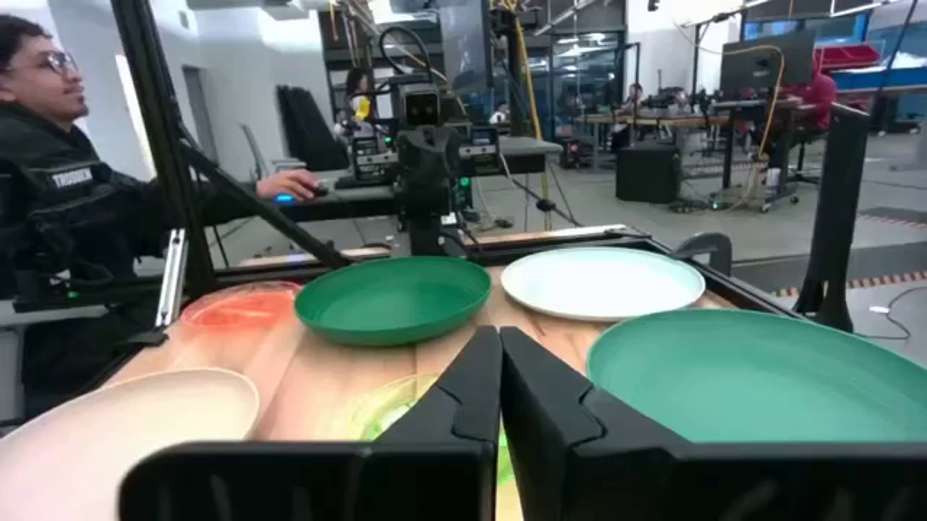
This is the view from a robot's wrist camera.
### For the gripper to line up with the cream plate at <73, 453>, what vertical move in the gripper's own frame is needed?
217 mm down

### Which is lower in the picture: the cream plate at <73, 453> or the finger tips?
the cream plate at <73, 453>

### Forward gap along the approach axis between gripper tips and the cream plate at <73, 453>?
199 mm

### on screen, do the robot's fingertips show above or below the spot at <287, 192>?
below

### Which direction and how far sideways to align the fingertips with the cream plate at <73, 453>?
320 mm to the left

